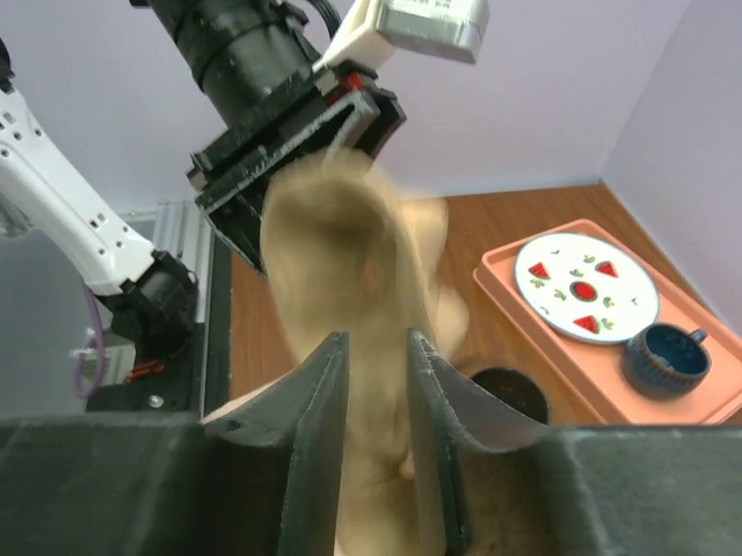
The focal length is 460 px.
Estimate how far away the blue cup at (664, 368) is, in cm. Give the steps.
True size: about 9.2 cm
Endpoints: (659, 400), (672, 326)
Size in the image = sqrt((672 - 659)^2 + (400 - 326)^2) = 75 px
Depth = focal length * true size / size in the image = 460 * 9.2 / 75 = 56.4 cm
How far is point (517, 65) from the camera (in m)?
0.702
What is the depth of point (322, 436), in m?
0.088
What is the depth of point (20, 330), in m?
0.593
